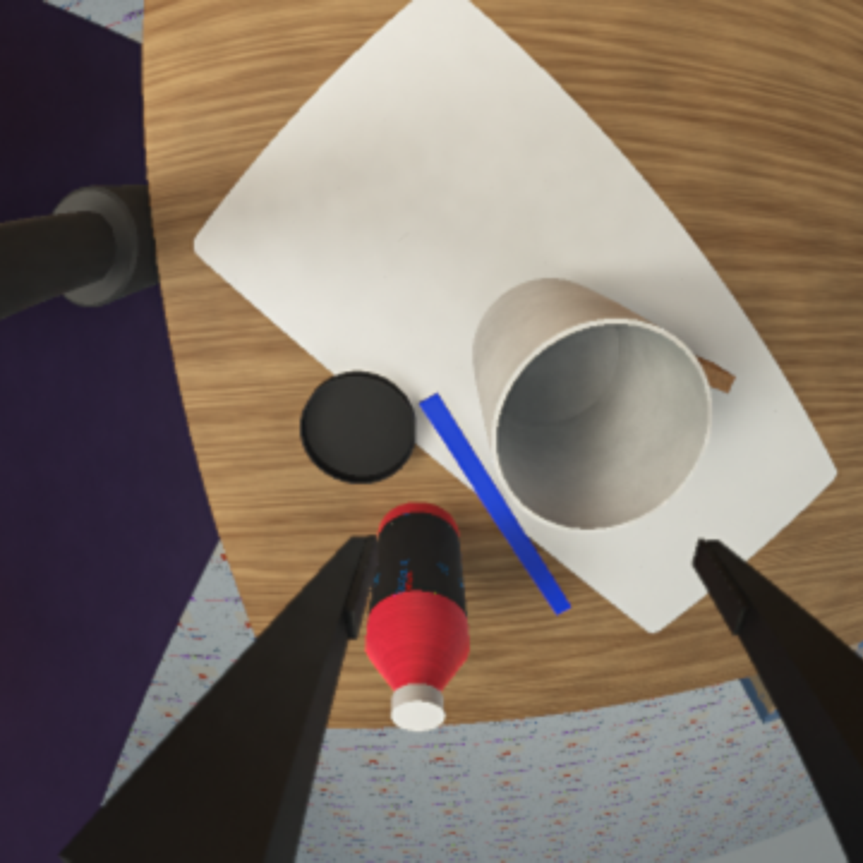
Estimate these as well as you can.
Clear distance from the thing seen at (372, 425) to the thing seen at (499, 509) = 0.6 cm
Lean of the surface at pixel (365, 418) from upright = 90°
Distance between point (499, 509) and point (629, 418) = 13.6 cm
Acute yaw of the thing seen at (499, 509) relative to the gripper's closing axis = 59°
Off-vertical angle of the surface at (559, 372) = 90°
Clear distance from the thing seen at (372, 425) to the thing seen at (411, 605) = 3.3 cm
